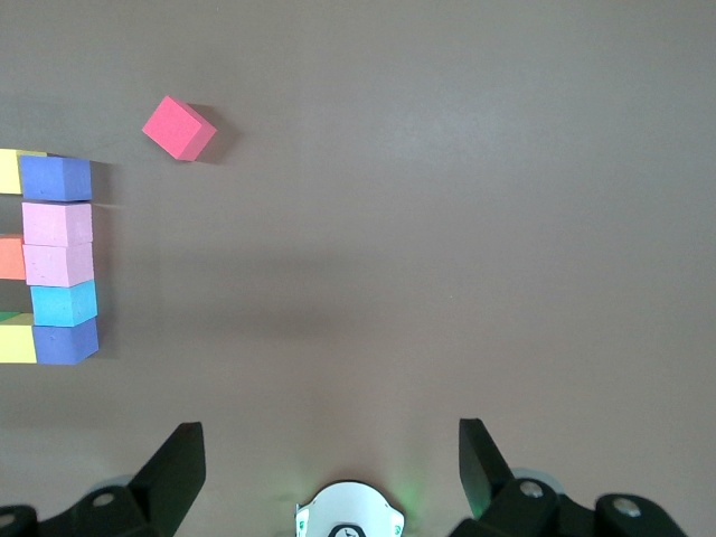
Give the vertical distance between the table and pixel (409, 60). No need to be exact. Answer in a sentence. Pixel (409, 60) is 0 in above the table.
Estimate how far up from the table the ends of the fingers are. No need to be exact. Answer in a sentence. The fingertips are 20 in off the table.
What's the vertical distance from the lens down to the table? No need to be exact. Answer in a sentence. The camera is 26 in above the table.
